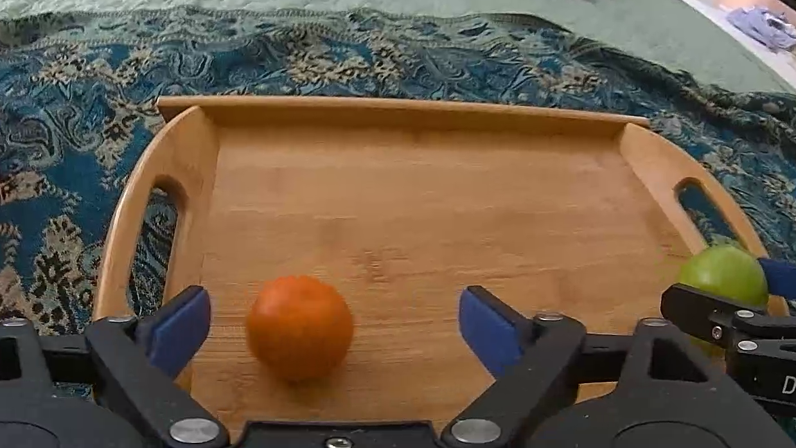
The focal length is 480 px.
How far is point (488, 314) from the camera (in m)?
0.118
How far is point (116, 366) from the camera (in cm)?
7.5
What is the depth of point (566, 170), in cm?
29.8
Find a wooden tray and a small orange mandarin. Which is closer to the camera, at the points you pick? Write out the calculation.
Wooden tray: pixel (403, 204), depth ≈ 26.0 cm
Small orange mandarin: pixel (299, 322), depth ≈ 16.2 cm
Comparison: 16.2 < 26.0
Answer: small orange mandarin
